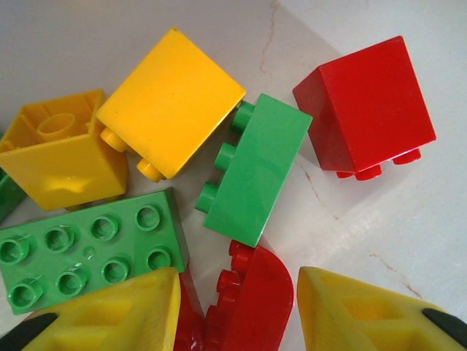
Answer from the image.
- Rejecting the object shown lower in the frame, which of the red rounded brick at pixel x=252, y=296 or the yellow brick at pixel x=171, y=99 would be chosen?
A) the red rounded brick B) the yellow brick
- B) the yellow brick
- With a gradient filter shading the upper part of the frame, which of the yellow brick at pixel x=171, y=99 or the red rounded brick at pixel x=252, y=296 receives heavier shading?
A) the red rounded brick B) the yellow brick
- B) the yellow brick
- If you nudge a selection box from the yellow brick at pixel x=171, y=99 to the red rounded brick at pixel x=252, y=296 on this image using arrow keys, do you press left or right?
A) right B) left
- A) right
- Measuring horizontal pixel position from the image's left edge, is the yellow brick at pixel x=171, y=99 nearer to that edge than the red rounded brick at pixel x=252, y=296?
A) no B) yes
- B) yes
